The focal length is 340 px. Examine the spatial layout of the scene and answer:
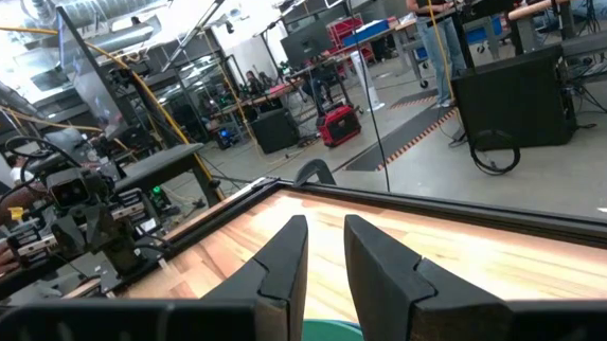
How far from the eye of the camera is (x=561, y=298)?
286mm

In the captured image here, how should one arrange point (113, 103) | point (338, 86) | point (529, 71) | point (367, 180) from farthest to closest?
point (338, 86) > point (367, 180) > point (529, 71) > point (113, 103)

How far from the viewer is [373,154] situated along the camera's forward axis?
3.228 metres

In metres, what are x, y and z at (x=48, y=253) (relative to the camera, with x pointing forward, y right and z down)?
(0.486, -0.370, 0.120)

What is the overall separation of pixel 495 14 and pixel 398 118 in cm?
160.1

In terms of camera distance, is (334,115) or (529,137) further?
(334,115)

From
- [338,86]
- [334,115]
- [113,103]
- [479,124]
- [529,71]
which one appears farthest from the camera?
[338,86]

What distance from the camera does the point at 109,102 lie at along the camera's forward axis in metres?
1.055

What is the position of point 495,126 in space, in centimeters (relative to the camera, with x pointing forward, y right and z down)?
(216.0, 120.2, -27.6)

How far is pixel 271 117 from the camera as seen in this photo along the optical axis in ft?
15.313

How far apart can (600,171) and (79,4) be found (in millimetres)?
5082

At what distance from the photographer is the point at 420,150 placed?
2.850 metres

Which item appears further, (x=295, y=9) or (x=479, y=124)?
(x=295, y=9)

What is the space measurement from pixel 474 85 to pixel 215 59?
13.552 ft

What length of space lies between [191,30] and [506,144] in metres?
4.593

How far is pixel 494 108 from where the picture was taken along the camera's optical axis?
211.9 cm

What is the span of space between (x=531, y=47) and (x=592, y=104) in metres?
0.544

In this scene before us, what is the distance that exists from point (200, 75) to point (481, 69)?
4.178m

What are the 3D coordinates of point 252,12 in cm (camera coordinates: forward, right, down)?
(516.3, -77.5, -240.6)

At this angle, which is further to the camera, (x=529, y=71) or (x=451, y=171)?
(x=451, y=171)

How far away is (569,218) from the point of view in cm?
34.5

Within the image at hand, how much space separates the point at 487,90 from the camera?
2.097m

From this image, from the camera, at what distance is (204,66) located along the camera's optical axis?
17.224ft
